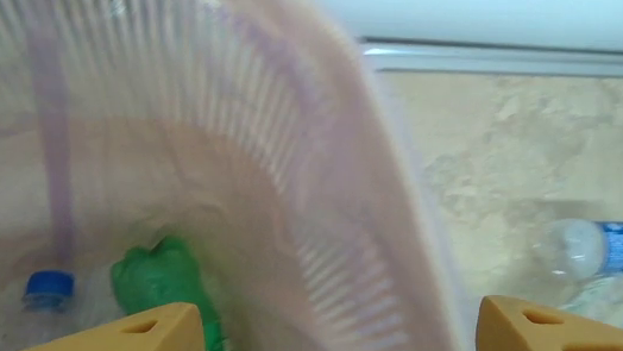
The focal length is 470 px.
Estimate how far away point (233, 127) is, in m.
0.234
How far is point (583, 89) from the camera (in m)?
0.635
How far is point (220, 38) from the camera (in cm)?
18.0
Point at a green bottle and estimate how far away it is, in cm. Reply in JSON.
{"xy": [161, 276], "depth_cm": 33.8}
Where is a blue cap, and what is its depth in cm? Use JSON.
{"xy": [49, 288], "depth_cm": 33.1}
